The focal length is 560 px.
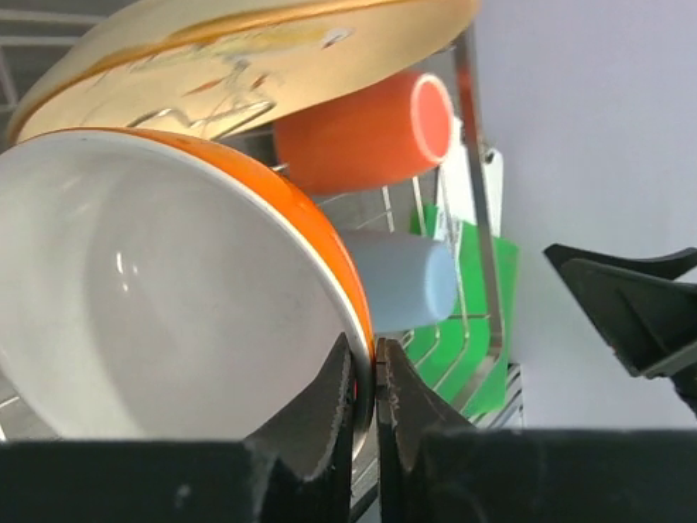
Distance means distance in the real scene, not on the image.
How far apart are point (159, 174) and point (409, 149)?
0.210 meters

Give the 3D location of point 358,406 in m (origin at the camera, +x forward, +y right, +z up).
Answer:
(0.091, 0.002, -0.024)

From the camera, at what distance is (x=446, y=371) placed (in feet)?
2.128

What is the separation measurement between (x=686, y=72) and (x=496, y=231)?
32.2 centimetres

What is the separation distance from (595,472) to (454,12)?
236 millimetres

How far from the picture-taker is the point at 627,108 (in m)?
0.736

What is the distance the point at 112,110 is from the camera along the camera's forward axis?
0.748 ft

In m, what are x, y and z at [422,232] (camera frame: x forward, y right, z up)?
(0.590, 0.079, 0.031)

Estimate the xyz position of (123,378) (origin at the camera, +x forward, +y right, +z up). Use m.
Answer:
(0.187, -0.074, -0.039)

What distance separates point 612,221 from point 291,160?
571 mm

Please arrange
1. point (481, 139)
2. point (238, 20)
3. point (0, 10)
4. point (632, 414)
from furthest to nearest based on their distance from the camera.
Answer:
point (632, 414)
point (481, 139)
point (0, 10)
point (238, 20)

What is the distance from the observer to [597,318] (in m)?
0.338

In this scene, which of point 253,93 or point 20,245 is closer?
point 20,245

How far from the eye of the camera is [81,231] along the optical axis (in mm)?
170

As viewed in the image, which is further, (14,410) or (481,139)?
(481,139)

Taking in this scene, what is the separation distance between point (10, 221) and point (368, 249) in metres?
0.211

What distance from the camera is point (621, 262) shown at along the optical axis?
426mm

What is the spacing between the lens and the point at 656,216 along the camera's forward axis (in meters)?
0.739

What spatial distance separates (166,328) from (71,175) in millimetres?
60

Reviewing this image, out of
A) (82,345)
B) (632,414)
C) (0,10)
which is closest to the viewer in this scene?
(82,345)

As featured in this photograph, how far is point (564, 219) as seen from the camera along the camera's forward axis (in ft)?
2.652

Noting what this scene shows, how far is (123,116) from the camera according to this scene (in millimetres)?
239

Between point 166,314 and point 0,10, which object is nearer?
point 166,314
